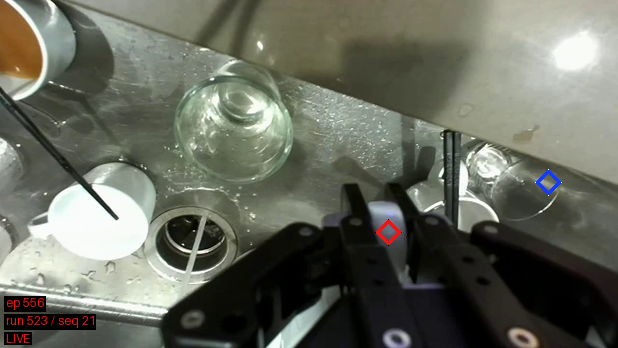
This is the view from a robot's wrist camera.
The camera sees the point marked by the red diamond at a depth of fourteen centimetres.
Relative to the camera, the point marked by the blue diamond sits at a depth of forty-three centimetres.
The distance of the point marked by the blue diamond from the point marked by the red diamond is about forty centimetres.
